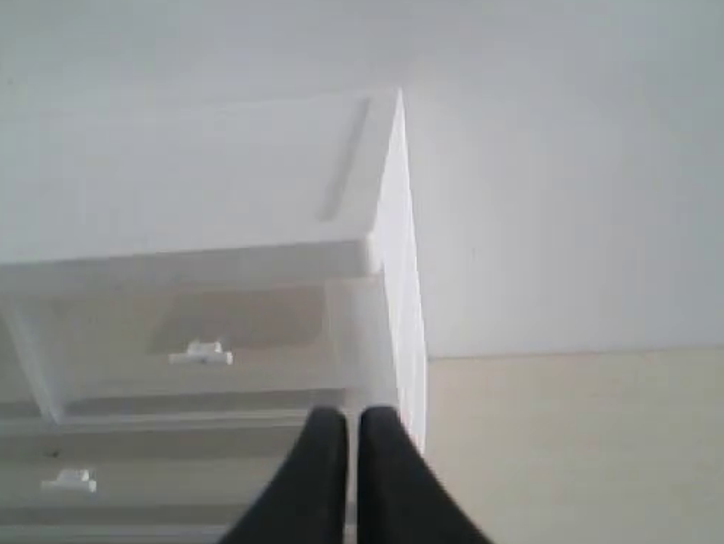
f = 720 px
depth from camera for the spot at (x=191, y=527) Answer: about 39.5 centimeters
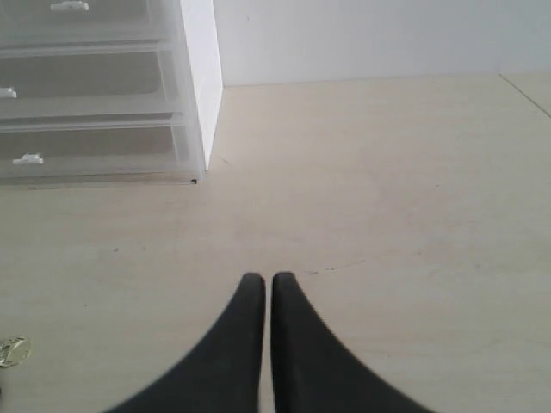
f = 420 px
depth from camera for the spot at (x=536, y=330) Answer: about 29.6 centimeters
